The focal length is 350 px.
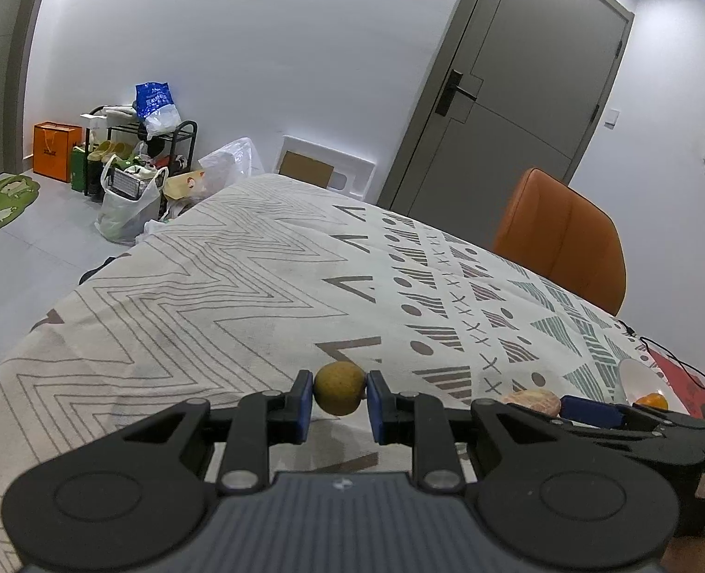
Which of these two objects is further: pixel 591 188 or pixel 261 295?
pixel 591 188

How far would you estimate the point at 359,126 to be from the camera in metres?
1.506

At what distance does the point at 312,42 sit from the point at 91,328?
162.1 centimetres

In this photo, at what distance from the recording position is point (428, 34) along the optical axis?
1.238m

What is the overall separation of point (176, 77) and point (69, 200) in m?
0.913

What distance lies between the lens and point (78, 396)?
122 millimetres

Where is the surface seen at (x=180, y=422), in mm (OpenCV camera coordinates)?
(-44, 35, 76)

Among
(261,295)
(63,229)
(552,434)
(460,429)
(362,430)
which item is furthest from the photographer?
(63,229)

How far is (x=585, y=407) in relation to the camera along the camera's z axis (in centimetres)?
20.4

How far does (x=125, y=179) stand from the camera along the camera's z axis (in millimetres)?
1245

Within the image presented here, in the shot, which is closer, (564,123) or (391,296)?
(391,296)

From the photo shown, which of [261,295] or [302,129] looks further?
[302,129]

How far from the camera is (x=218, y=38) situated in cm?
127.2

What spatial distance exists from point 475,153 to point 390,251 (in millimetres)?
1418

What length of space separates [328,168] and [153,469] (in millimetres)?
1635

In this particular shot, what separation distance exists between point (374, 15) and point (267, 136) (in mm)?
796

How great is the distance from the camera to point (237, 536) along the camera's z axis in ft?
0.137

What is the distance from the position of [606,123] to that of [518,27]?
2.110 feet

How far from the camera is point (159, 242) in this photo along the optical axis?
0.802 ft

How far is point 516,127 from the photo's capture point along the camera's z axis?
1.426 m

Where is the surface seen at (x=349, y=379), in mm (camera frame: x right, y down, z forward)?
(-1, 37, 135)

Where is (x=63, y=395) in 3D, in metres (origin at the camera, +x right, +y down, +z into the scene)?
(-0.141, 0.052, 0.118)

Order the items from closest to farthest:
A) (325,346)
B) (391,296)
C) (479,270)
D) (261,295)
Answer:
(325,346)
(261,295)
(391,296)
(479,270)
